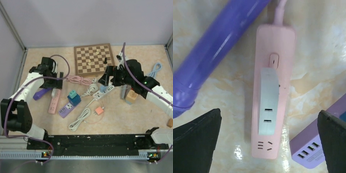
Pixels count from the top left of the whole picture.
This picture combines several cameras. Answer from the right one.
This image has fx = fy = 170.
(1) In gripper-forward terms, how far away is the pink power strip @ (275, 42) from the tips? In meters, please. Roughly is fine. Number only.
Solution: 0.08
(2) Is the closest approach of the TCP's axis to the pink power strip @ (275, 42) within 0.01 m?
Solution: no
